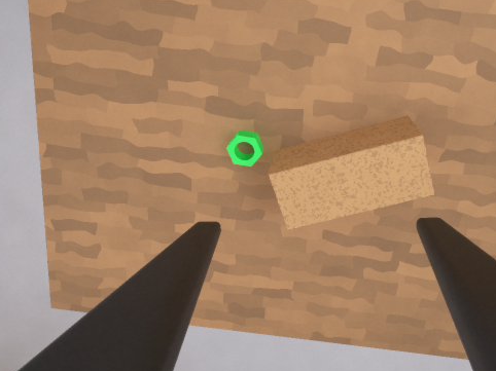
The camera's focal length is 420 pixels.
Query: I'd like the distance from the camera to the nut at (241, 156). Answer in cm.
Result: 44.1 centimetres
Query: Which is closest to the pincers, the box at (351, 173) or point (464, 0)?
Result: The box at (351, 173)
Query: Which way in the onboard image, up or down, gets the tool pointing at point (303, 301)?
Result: Down
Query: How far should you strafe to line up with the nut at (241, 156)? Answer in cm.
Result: Left by 7.6 centimetres
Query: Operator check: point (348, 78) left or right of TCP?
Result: Right
